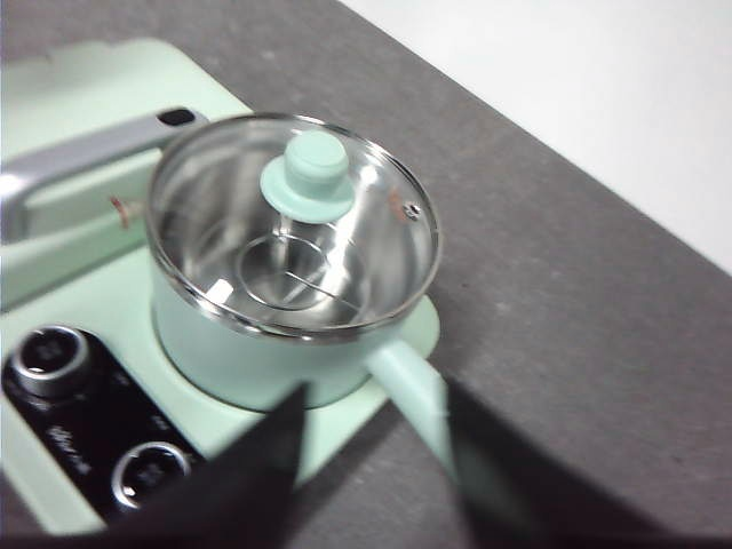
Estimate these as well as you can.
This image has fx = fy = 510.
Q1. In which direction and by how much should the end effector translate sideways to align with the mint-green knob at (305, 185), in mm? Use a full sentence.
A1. Relative to the jaws, the side-to-side position of the mint-green knob at (305, 185) is 34 mm to the left.

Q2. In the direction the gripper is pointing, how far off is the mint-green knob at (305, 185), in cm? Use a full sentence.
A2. The approach-axis offset between the TCP and the mint-green knob at (305, 185) is 14.2 cm.

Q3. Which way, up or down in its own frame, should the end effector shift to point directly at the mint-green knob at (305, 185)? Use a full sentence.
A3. In the gripper frame, pointing straight at the mint-green knob at (305, 185) requires the gripper to move up.

